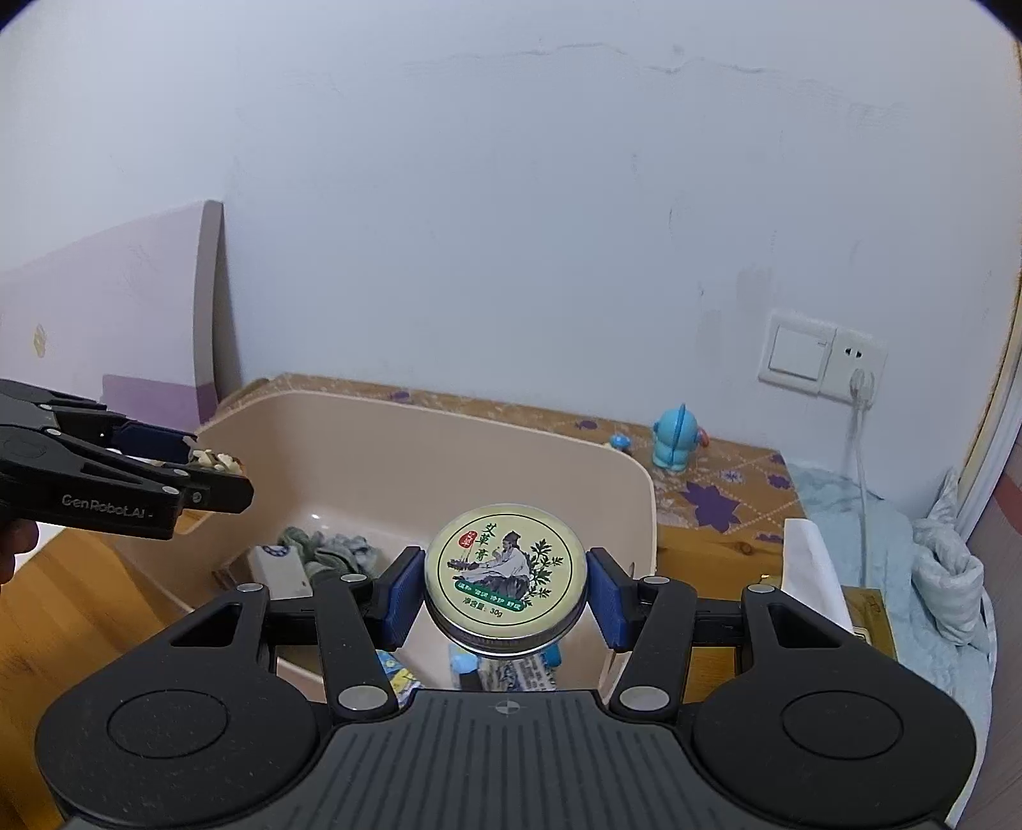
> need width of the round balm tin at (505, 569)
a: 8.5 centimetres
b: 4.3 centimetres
b
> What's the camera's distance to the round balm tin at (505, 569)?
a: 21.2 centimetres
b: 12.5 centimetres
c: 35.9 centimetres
b
